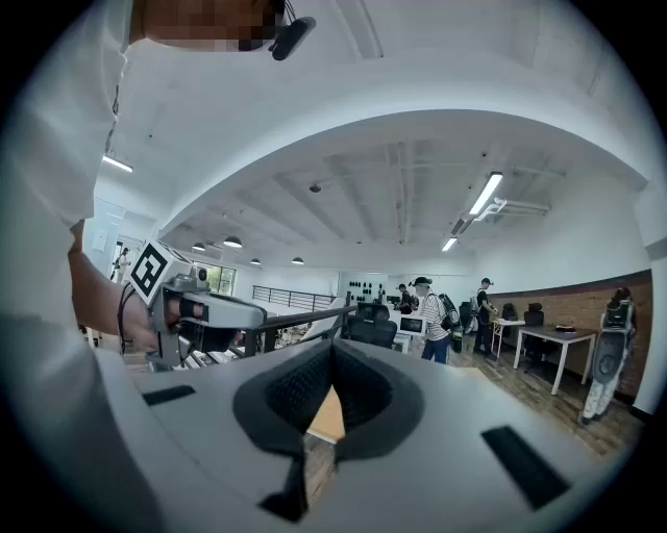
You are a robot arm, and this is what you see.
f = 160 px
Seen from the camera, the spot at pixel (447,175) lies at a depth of 232.0 cm.
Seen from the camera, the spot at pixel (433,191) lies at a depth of 286.7 cm.
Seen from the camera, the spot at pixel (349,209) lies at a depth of 440.0 cm.
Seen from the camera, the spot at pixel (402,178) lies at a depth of 265.0 cm.
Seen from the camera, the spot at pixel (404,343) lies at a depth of 168.8 cm.
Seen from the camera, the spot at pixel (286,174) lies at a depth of 312.9 cm.
